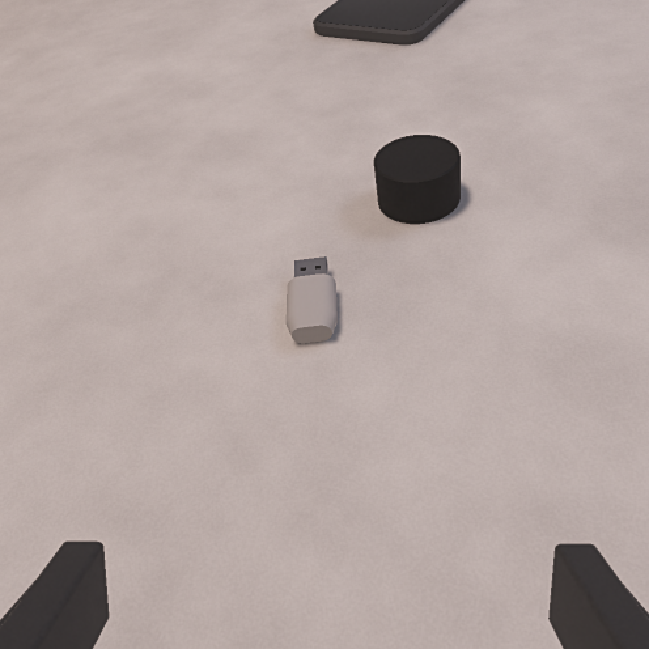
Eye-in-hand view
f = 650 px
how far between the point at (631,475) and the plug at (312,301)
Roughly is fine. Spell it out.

Eleven centimetres

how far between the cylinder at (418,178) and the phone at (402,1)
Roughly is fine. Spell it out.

Twenty-one centimetres

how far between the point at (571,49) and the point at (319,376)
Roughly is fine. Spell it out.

Twenty-four centimetres

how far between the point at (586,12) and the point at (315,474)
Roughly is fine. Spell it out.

Thirty-two centimetres

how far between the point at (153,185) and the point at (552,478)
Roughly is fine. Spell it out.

Twenty-two centimetres

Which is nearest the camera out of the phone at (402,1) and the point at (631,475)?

The point at (631,475)

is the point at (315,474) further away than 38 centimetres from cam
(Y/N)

N

